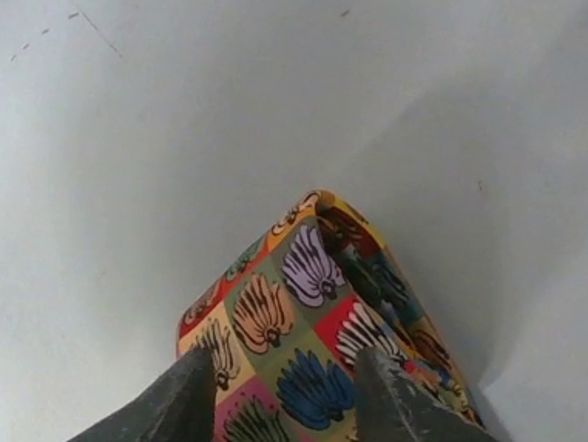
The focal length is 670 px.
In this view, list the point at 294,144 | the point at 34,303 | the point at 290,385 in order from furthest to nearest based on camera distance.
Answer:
the point at 34,303 > the point at 294,144 > the point at 290,385

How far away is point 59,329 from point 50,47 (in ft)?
0.422

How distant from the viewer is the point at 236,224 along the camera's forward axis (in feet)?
0.729

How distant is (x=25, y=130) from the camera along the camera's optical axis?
0.282 metres

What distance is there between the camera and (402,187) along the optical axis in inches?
7.15

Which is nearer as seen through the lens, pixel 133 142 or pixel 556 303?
pixel 556 303

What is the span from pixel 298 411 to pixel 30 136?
187mm

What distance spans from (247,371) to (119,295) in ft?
0.422

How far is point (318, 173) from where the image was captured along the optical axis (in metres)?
0.197

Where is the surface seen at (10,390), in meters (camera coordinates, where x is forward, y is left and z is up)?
(0.357, 0.157, -0.093)

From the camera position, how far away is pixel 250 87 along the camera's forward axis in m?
0.204

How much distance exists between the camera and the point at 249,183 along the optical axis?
21.5 centimetres

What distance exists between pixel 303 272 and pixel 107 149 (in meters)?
0.127

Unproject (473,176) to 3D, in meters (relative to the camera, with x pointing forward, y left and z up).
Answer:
(0.169, -0.045, 0.011)

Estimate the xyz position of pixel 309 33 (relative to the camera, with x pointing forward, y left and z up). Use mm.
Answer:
(187, -4, 51)

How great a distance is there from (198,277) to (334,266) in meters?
0.097

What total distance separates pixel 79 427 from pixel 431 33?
0.256m

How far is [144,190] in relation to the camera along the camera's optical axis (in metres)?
0.246

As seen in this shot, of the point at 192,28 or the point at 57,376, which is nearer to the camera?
the point at 192,28

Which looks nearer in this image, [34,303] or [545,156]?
[545,156]

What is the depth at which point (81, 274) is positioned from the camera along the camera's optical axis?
0.285 m

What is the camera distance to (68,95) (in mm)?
259

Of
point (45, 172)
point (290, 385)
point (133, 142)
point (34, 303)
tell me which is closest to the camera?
point (290, 385)
